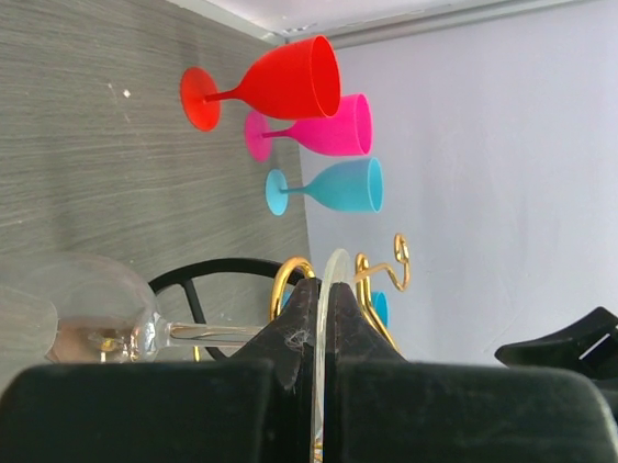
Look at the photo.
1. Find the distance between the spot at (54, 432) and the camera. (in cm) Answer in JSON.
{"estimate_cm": 3.1}
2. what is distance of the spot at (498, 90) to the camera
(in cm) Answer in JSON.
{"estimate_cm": 69.9}
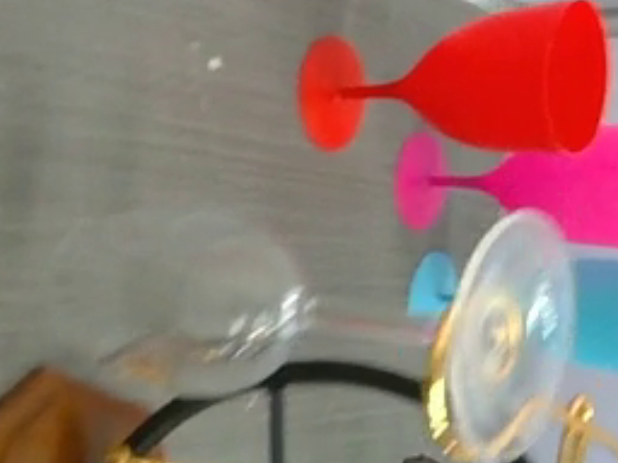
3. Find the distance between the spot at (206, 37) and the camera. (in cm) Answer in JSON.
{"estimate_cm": 55.1}
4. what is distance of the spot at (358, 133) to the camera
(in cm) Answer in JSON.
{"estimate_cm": 68.5}
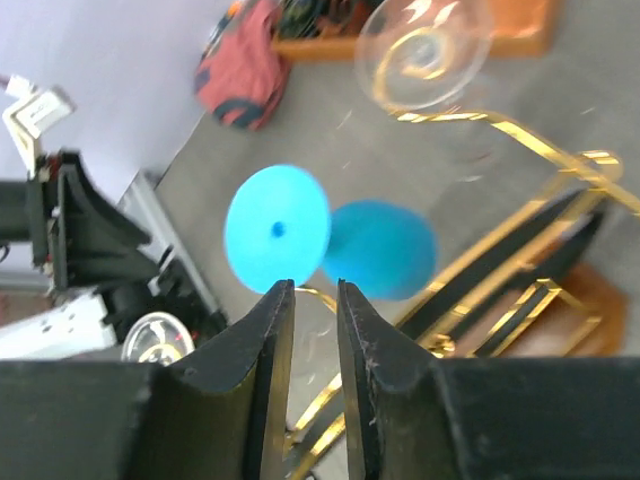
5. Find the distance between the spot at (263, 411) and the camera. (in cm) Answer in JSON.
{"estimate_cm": 8.3}
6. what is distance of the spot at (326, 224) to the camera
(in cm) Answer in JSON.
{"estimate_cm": 23.7}
